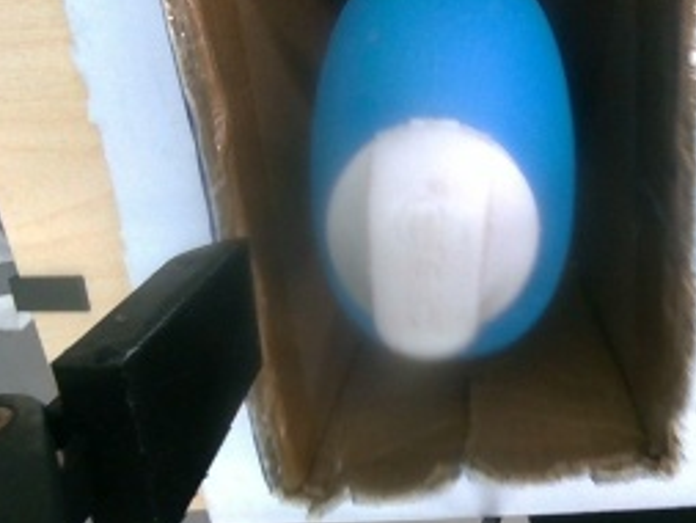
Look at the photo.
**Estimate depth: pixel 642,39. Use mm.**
118 mm

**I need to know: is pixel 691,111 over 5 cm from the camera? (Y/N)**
Y

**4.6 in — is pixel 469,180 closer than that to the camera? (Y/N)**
Y

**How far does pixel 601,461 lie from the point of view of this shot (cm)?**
12.5 cm

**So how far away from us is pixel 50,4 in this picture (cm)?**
30.0 cm

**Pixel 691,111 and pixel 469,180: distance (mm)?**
53 mm

